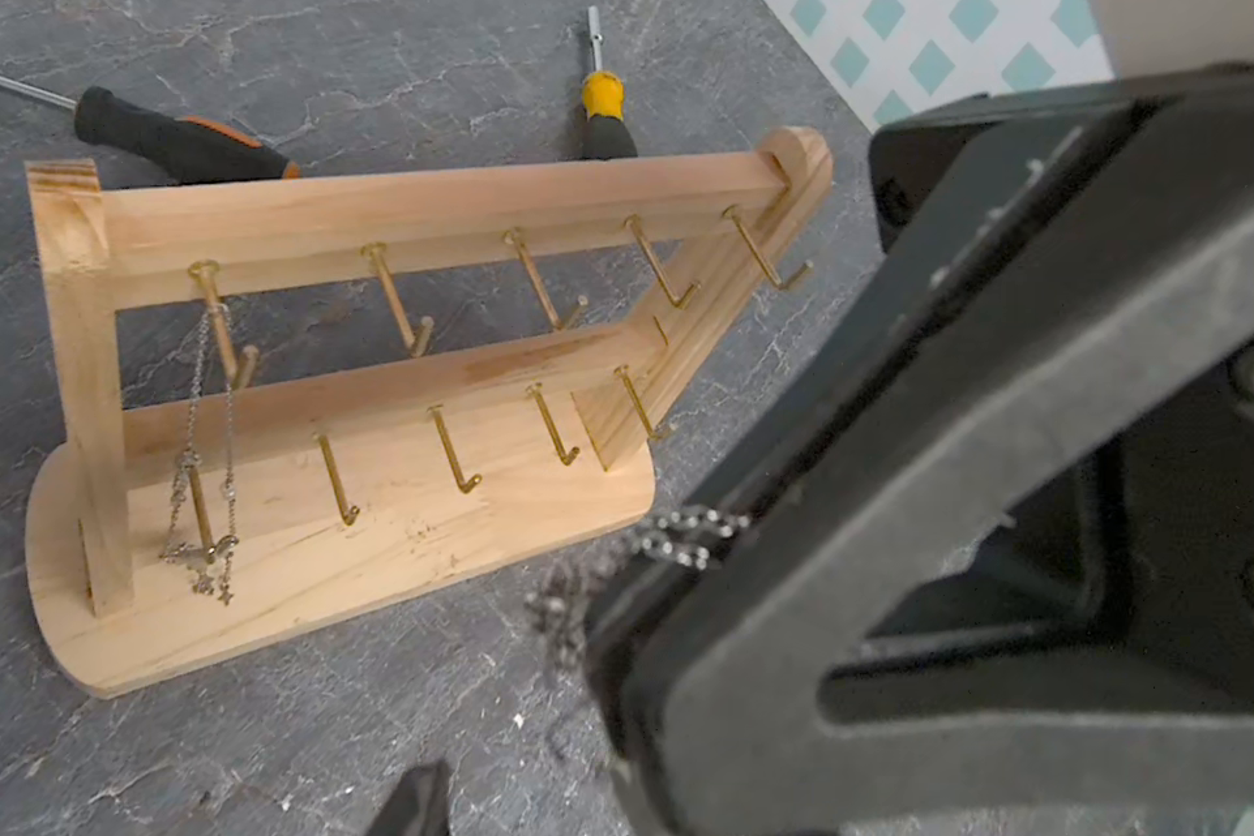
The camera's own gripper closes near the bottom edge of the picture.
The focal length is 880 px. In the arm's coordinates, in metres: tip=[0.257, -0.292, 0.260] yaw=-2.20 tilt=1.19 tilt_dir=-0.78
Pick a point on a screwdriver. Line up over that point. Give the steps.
Screwdriver: pixel (188, 145)
Going straight down, the gripper lands at: (596, 825)
Gap right in the picture ≈ -0.118 m
Gap up in the picture ≈ 0.290 m
Picture right, in the arm's axes = (cos(yaw), sin(yaw)) = (cos(-2.20), sin(-2.20)) = (-0.589, -0.808)
Picture up, in the arm's axes = (-sin(yaw), cos(yaw)) = (0.808, -0.589)
Move = gap right × picture right + gap up × picture up = -0.118 × (-0.589, -0.808) + 0.290 × (0.808, -0.589) = (0.304, -0.075) m
Goal = tip + move = (0.257, -0.292) + (0.304, -0.075) = (0.561, -0.367) m
Distance to move = √(0.304² + (-0.075)²) = 0.313 m
Lined up before the move (within 0.02 m)? 0.313 ≥ 0.02, so no
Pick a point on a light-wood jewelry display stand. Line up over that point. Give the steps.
Light-wood jewelry display stand: pixel (389, 514)
Going straight down, the gripper lands at: (596, 825)
Gap right in the picture ≈ -0.001 m
Gap up in the picture ≈ 0.153 m
Picture right, in the arm's axes = (cos(yaw), sin(yaw)) = (cos(-2.20), sin(-2.20)) = (-0.589, -0.808)
Picture up, in the arm's axes = (-sin(yaw), cos(yaw)) = (0.808, -0.589)
Move = gap right × picture right + gap up × picture up = -0.001 × (-0.589, -0.808) + 0.153 × (0.808, -0.589) = (0.124, -0.089) m
Goal = tip + move = (0.257, -0.292) + (0.124, -0.089) = (0.381, -0.381) m
Distance to move = √(0.124² + (-0.089)²) = 0.153 m
Lined up before the move (within 0.02 m)? 0.153 ≥ 0.02, so no
